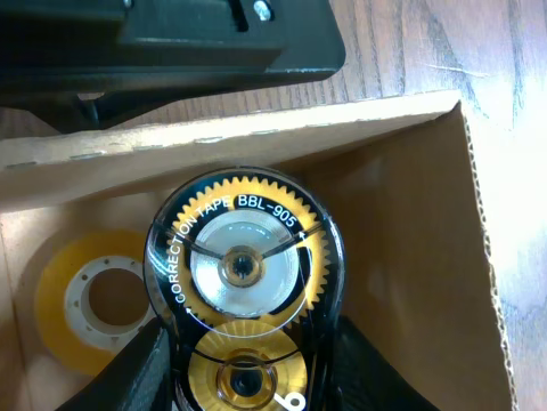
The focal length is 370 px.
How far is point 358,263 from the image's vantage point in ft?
0.426

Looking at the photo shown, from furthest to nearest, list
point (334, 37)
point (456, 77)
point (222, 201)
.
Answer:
point (456, 77)
point (222, 201)
point (334, 37)

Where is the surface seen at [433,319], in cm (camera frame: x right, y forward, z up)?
(3.9, 9.4, -2.8)

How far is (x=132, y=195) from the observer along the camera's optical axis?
151 mm

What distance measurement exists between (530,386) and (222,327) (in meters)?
0.192

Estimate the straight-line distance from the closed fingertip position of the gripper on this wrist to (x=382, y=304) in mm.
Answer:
48

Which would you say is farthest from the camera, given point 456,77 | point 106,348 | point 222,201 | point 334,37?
point 456,77

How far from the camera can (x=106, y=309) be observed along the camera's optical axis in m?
0.140

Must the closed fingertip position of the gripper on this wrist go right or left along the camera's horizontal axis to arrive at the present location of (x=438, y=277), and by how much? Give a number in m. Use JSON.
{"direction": "right", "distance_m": 0.047}

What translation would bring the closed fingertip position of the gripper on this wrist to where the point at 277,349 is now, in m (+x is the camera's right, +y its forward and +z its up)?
(0.009, -0.009, 0.000)

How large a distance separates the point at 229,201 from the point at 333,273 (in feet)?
0.098

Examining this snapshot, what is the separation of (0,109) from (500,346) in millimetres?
185

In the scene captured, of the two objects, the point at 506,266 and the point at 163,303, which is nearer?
the point at 163,303

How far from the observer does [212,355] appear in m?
0.085

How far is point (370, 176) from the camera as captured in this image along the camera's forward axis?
0.360 ft

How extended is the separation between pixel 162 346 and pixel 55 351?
7.6 centimetres

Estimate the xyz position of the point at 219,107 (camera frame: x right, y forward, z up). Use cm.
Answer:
(-2.4, 16.3, 4.3)

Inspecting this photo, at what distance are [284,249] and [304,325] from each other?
0.018 meters

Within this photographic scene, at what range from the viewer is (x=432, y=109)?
7.1 centimetres

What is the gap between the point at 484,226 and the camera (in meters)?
0.074

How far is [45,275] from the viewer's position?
0.428 feet

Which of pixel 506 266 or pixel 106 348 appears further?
pixel 506 266

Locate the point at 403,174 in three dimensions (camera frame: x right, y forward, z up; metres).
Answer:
(0.032, 0.095, 0.008)

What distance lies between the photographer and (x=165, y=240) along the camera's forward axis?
0.088 m

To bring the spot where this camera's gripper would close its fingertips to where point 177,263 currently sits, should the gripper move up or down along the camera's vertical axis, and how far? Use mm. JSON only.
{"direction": "up", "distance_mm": 20}

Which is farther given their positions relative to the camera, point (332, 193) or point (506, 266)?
point (506, 266)
